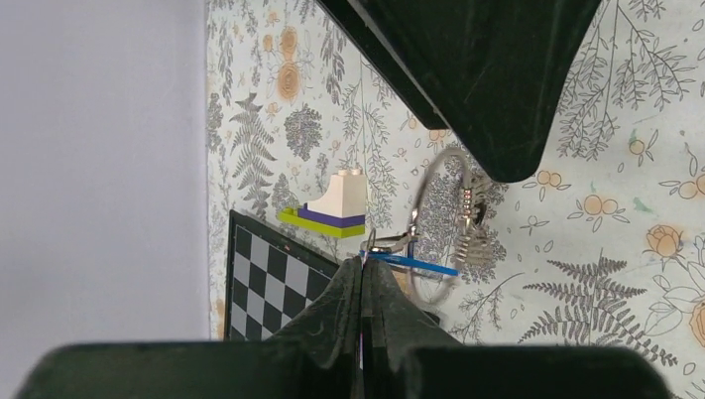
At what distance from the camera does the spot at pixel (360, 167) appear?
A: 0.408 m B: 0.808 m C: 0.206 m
A: 0.408 m
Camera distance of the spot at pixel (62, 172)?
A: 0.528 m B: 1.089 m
A: 0.528 m
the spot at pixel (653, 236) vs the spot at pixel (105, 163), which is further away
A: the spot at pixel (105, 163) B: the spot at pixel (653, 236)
A: the spot at pixel (105, 163)
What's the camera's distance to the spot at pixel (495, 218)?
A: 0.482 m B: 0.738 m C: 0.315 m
C: 0.315 m
